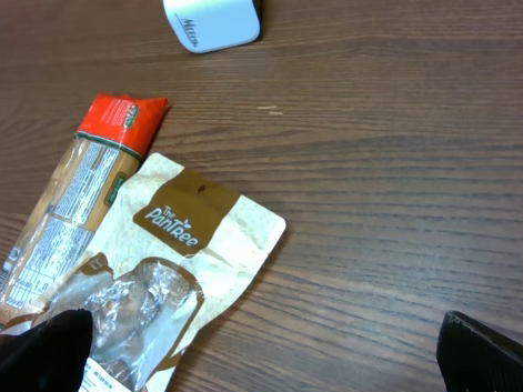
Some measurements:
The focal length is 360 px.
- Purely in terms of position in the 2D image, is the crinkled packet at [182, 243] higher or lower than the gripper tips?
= higher
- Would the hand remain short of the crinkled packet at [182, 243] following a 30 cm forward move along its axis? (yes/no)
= no
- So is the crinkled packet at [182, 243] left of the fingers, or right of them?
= left
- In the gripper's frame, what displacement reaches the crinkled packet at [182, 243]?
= left by 6.2 cm, down by 7.6 cm, forward by 16.6 cm
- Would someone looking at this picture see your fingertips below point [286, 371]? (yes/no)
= no
